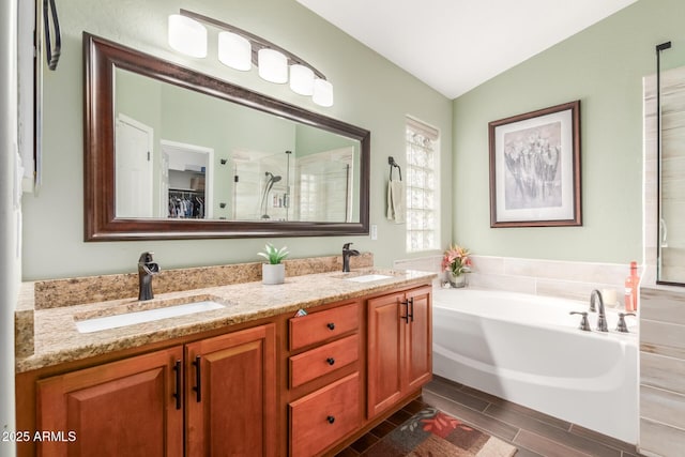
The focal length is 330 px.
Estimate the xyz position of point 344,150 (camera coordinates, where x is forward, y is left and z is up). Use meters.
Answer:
(2.49, -0.01, 0.59)

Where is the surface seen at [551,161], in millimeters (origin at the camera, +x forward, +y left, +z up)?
(2975, -1900, 612)

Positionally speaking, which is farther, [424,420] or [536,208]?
[536,208]

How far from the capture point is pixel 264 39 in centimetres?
200

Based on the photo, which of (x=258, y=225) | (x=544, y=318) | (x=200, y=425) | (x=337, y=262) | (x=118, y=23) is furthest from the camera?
(x=544, y=318)

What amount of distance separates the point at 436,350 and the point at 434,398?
433 mm

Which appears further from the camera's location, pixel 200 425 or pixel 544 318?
pixel 544 318

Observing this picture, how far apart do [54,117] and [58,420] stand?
1.12m

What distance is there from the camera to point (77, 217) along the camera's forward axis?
1357mm

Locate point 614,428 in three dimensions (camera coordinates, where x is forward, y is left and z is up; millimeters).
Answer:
(1862, -1549, -1138)

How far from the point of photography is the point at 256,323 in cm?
127

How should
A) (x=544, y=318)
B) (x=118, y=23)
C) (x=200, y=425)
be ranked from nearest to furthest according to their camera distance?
(x=200, y=425)
(x=118, y=23)
(x=544, y=318)

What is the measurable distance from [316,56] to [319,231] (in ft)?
4.06

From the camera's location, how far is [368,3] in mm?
2244

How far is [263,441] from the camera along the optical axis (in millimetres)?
1289

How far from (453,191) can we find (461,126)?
71cm

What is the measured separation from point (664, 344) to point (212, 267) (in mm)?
2401

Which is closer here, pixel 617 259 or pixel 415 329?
pixel 415 329

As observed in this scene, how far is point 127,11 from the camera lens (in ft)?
4.82

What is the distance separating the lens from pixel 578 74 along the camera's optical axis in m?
2.85

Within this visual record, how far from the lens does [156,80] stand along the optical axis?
5.10ft

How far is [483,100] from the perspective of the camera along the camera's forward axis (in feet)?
11.3

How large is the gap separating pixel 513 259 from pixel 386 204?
4.76 ft
